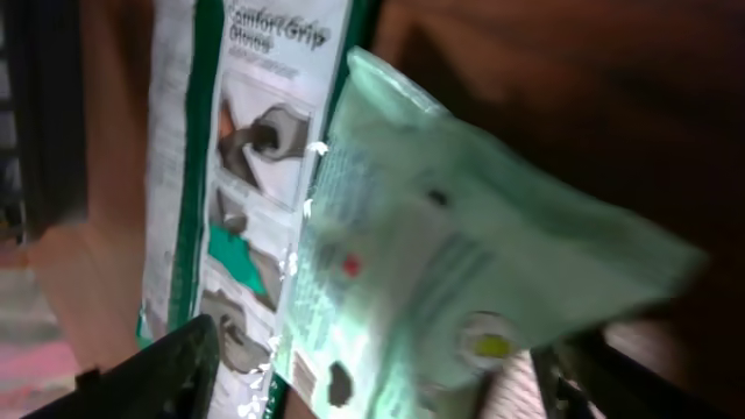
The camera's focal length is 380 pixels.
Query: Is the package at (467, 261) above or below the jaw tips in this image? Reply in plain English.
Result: In the image, the package at (467, 261) is above the jaw tips.
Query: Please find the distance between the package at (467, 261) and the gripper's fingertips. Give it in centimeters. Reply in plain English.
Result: From the fingertips, the distance to the package at (467, 261) comes to 3.7 cm.
